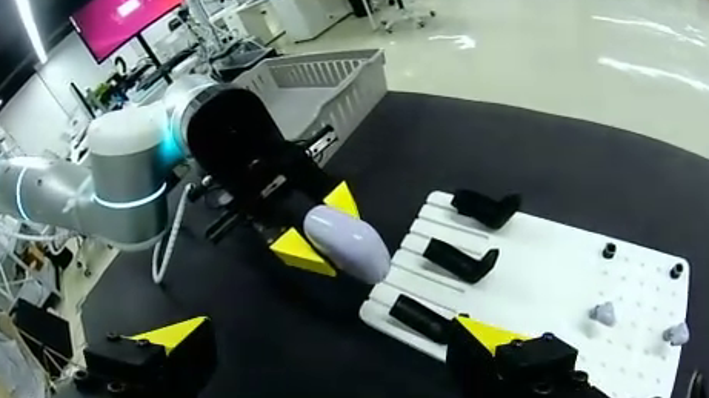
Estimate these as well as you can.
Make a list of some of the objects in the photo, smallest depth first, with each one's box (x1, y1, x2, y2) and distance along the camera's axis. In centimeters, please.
gray plastic knob: [589, 301, 617, 327], 16.8 cm
black plastic holder: [423, 238, 500, 284], 25.3 cm
black plastic holder: [452, 189, 521, 229], 27.2 cm
gray plastic crate: [234, 49, 388, 160], 64.4 cm

